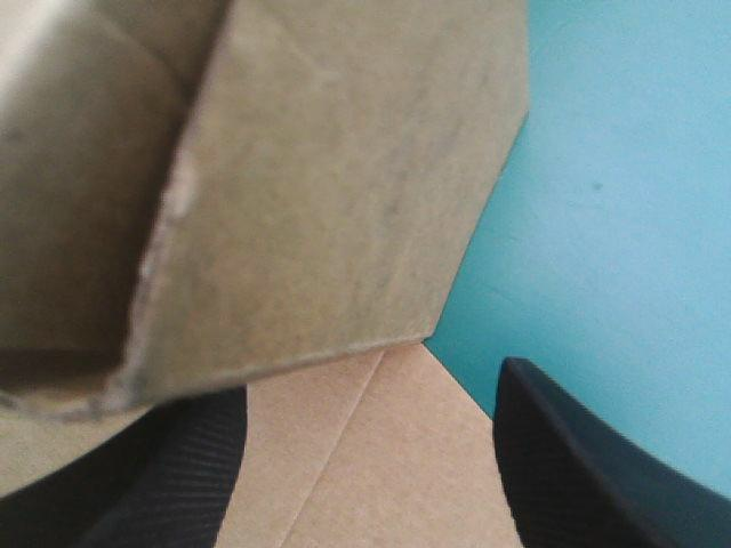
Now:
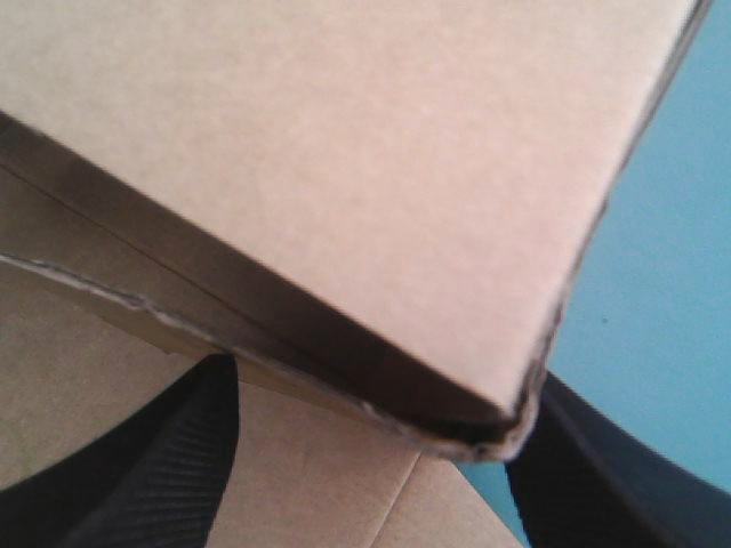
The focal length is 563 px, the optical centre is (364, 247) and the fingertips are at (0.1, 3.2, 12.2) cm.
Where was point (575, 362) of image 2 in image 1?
[563, 240]
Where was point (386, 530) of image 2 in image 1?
[359, 411]
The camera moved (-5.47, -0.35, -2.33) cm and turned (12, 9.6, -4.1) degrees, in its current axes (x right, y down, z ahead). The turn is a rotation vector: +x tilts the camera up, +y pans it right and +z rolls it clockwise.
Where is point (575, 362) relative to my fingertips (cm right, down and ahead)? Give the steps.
Match in image 1: (563, 240)
Lens distortion: small
Corrected for the turn = (563, 240) rotated by (-12, -9.6, 4.1) degrees = (461, 368)
Shift in x = 461 - 575 = -114 px
Pixels from centre = 461 - 364 = 97 px
Depth = (focal length · move right - pixels from centre · move ahead) / shift = (563 · (-5.47) - 97 · (-2.33)) / (-114) = (-3079.61 - (-226.01)) / (-114) = -2853.6 / (-114) = 25.0 cm
Right of the camera = (x - centre x) · depth / focal length = (575 - 364) · 25.0 / 563 = 9.4 cm
Down from the camera = (y - centre y) · depth / focal length = (362 - 247) · 25.0 / 563 = 5.1 cm
Offset = (right, down, depth) - fingertips = (9.4, 5.1, 25.0) - (0.1, 3.2, 12.2) = (9.3, 1.9, 12.8) cm
Is that point where the fingertips would close? no
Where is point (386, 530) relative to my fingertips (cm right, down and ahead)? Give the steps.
Match in image 1: (359, 411)
Lens distortion: small
Corrected for the turn = (359, 411) rotated by (-12, -9.6, 4.1) degrees = (241, 550)
Shift in x = 241 - 386 = -145 px
Pixels from centre = 241 - 364 = -123 px
Depth = (focal length · move right - pixels from centre · move ahead) / shift = (563 · (-5.47) - (-123) · (-2.33)) / (-145) = (-3079.61 - 286.59) / (-145) = -3366.2 / (-145) = 23.2 cm
Right of the camera ≈ 0.9 cm
Down from the camera ≈ 11.5 cm
Offset = (right, down, depth) - fingertips = (0.9, 11.5, 23.2) - (0.1, 3.2, 12.2) = (0.8, 8.3, 11.0) cm
Is that point where the fingertips would close? no
